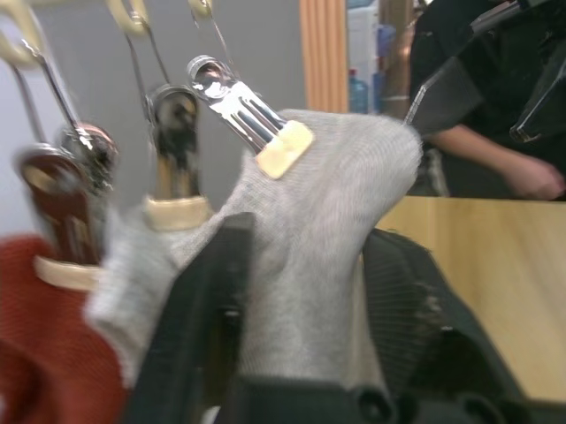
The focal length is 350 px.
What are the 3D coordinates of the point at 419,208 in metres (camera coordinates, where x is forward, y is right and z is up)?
(0.547, 0.213, 0.004)

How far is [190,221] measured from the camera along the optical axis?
0.117 metres

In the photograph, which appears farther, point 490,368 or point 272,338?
point 272,338

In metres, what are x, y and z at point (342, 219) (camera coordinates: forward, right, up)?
(0.097, 0.016, -0.002)

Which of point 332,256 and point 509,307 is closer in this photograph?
point 332,256

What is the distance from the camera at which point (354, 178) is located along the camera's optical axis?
10.1 centimetres

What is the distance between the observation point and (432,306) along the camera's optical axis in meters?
0.069

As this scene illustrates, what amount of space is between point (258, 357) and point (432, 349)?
47 millimetres

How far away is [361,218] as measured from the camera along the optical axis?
0.096 metres

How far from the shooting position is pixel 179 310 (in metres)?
0.065

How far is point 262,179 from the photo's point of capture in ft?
0.377

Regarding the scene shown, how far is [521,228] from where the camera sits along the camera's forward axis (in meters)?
0.468

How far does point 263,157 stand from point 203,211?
1.07 inches

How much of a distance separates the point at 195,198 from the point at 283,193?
3.2 centimetres

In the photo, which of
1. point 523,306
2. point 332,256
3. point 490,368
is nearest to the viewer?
point 490,368

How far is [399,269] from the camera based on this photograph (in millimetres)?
80

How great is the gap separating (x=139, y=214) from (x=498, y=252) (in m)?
0.453

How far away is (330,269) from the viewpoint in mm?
98

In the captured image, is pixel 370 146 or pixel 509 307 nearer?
pixel 370 146

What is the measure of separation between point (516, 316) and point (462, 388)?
361 millimetres

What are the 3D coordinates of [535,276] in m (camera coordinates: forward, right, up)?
(0.391, 0.284, -0.074)

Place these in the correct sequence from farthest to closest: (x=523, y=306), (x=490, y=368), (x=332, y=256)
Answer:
1. (x=523, y=306)
2. (x=332, y=256)
3. (x=490, y=368)

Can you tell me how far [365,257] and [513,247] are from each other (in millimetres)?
436
